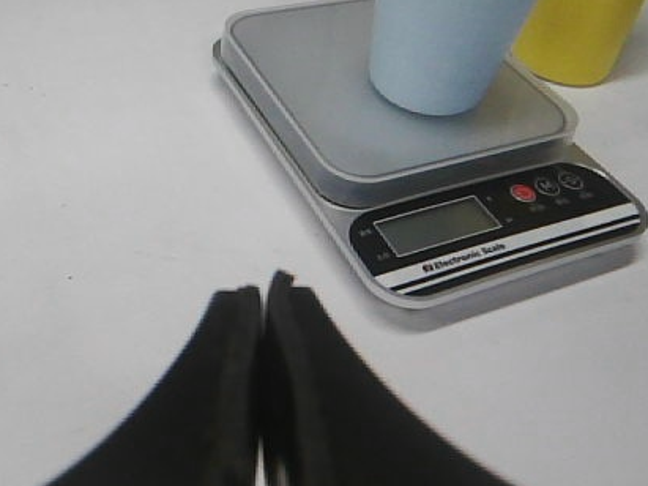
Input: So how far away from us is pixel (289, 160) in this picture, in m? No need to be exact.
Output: 0.36 meters.
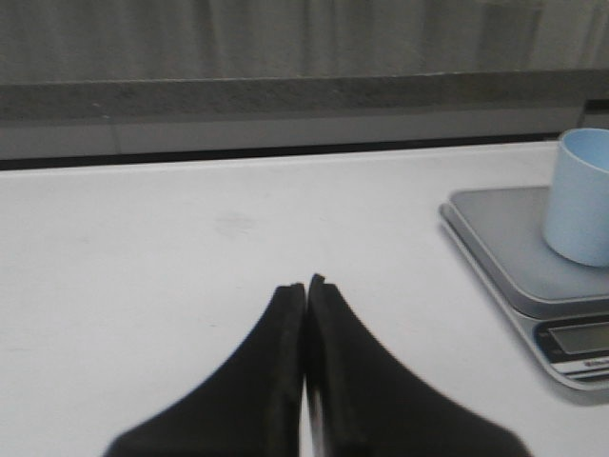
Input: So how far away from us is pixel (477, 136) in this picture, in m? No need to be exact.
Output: 0.61 meters.
